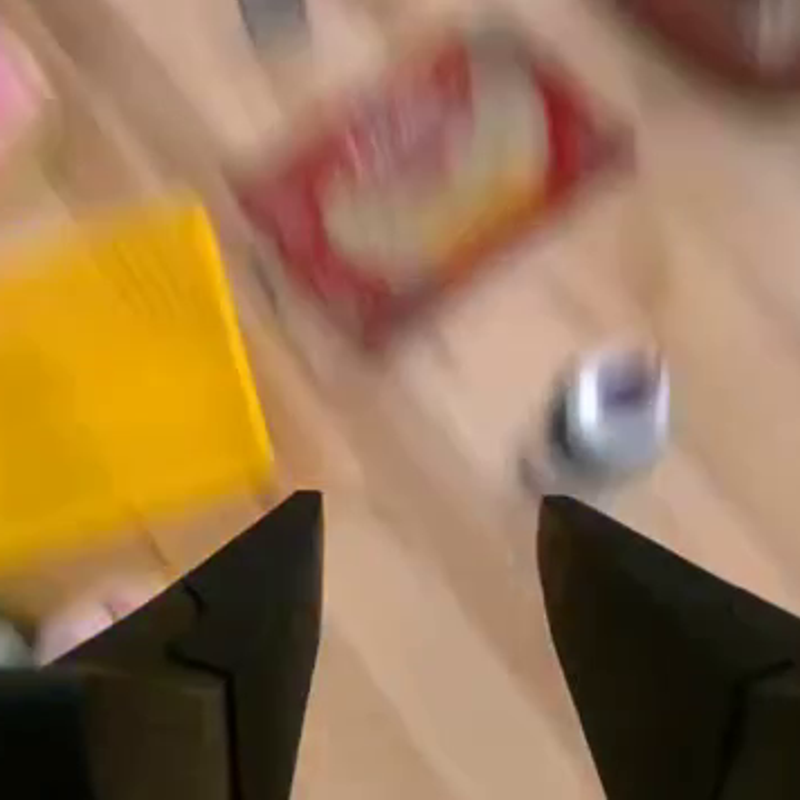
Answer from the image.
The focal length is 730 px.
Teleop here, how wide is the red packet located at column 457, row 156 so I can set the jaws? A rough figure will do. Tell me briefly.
Looks like 97 millimetres.
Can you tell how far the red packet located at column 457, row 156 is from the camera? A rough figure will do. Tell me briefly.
It's roughly 327 millimetres from the lens.
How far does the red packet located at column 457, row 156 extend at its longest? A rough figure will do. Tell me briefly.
It's about 155 millimetres long.
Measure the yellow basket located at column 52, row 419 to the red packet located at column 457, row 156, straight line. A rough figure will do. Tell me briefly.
Somewhere around 214 millimetres.
